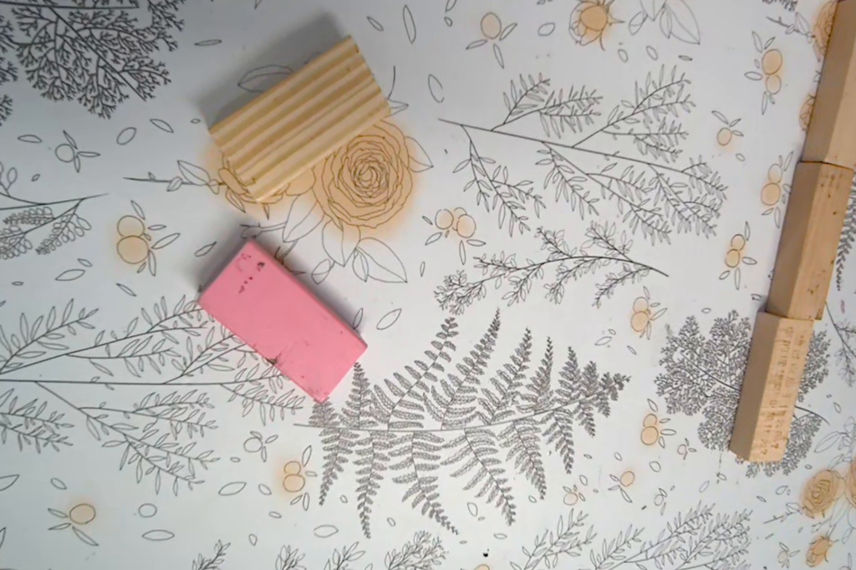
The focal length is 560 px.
From where the picture was taken, the ridged tan block at pixel x=299, y=130 is about 8.0 in away.
The estimated depth of the pink block at pixel x=282, y=318 from the camera is 8.3 in.
A ruler laid along the pink block at pixel x=282, y=318 would read about 2.4 in.
To fit around the pink block at pixel x=282, y=318, the fingers should spread 1.2 in.
